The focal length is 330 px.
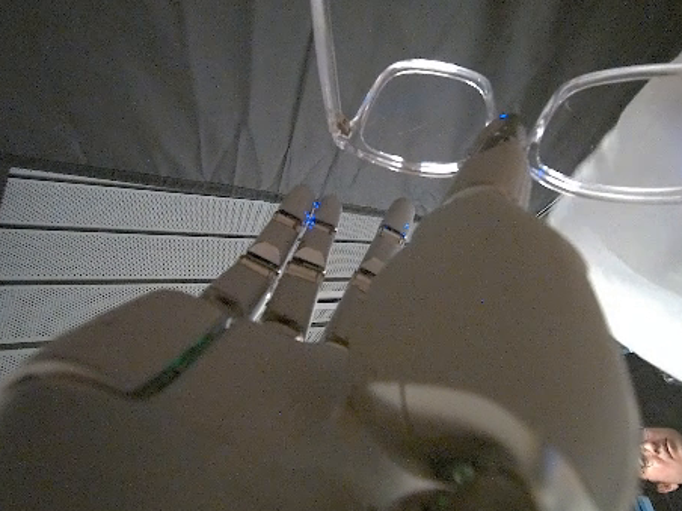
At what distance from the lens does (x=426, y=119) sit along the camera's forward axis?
2.140 ft

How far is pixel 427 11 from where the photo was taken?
48.8 cm

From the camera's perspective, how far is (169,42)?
0.498m

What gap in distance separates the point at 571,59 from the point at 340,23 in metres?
0.412

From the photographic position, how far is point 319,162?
727mm

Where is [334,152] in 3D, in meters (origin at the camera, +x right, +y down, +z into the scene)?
(-0.012, -0.197, 0.708)

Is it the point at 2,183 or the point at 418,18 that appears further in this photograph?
the point at 2,183

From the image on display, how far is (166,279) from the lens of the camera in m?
1.352

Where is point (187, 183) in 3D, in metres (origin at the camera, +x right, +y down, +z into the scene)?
(-0.325, -0.142, 0.746)

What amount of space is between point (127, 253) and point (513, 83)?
1.366 meters

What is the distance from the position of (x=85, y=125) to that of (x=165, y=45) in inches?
8.80

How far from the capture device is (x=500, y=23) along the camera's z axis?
20.18 inches

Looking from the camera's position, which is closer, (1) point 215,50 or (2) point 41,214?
(1) point 215,50

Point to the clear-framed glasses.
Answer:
(537, 137)

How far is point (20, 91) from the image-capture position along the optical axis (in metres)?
0.544

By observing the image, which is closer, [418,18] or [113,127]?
[418,18]

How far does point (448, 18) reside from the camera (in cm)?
50.0

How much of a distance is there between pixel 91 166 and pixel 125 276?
0.733 metres
